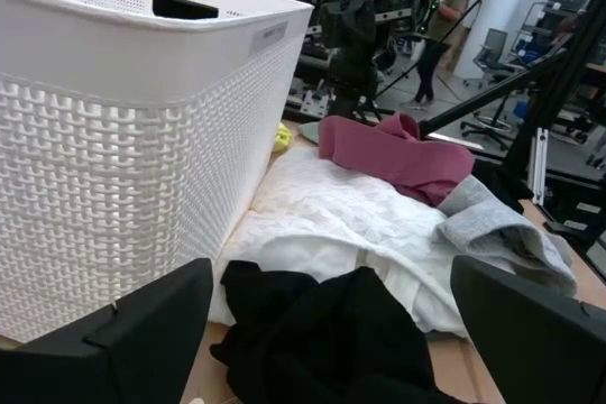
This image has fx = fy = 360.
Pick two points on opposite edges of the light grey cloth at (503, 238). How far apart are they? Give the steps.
Physical size ≈ 14.1 cm
Endpoints: (446, 198), (576, 289)
Size in pixels = √((576 - 446)² + (289 - 198)²) = 159 px
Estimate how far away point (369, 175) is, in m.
0.452
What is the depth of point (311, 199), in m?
0.365
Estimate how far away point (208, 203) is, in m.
0.194
